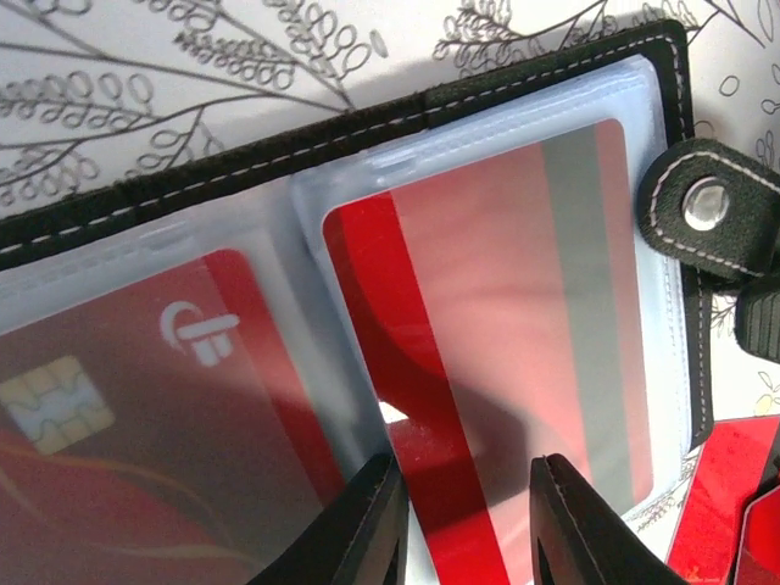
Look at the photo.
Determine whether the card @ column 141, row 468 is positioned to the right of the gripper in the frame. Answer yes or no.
No.
